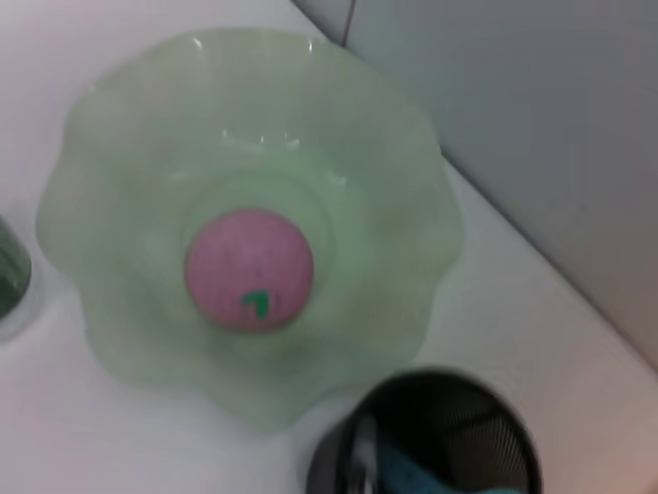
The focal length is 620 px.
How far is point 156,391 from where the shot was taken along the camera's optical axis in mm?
334

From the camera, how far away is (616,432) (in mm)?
367

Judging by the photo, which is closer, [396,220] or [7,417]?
[7,417]

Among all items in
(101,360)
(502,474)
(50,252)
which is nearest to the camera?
(502,474)

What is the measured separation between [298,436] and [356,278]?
9.5 centimetres

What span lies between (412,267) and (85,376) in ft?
0.610

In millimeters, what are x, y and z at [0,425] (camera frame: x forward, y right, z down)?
(316, -168, 89)

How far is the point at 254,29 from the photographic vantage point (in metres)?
0.362

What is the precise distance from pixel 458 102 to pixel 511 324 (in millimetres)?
141

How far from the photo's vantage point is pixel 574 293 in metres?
0.397

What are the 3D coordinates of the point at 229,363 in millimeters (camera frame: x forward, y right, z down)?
(345, -58, 64)

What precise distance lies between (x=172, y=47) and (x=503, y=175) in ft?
0.699

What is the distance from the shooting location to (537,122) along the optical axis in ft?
1.144

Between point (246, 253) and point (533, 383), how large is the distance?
0.189m

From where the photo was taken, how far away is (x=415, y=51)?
390 millimetres

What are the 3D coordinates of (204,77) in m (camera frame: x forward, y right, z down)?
(0.362, -0.076, -0.099)

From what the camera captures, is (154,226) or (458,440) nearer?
(458,440)

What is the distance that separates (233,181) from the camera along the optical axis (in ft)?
1.257

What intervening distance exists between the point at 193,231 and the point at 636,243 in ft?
0.819

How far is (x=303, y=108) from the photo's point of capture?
38.3 cm

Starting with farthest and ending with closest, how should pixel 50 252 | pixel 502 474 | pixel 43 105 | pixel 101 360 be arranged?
pixel 43 105, pixel 101 360, pixel 50 252, pixel 502 474

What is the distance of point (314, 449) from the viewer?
335mm
